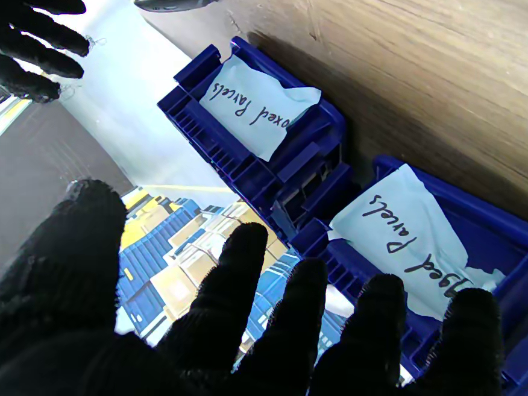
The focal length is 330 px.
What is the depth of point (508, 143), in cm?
21.9
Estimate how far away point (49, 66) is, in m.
0.282
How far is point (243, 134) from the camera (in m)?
0.374
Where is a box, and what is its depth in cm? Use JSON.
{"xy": [172, 284], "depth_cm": 62.8}
